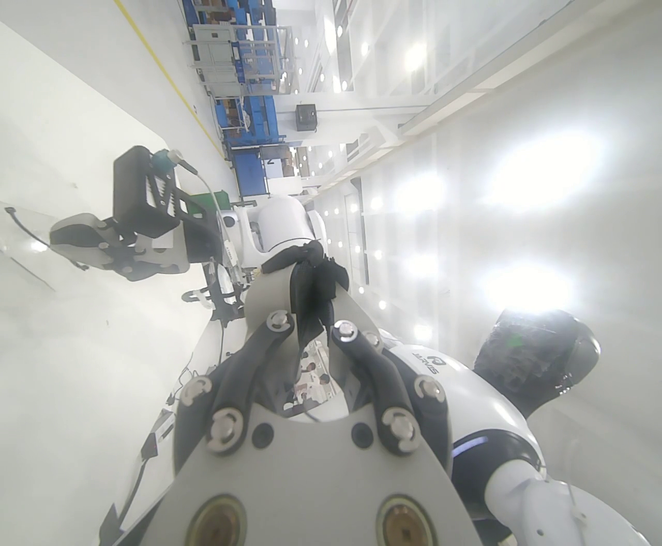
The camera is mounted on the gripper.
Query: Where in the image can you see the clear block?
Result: The camera can't see the clear block from here.
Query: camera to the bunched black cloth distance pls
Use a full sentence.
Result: Looking through the camera, the bunched black cloth is about 0.5 ft away.
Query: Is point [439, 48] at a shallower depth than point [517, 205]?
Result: no
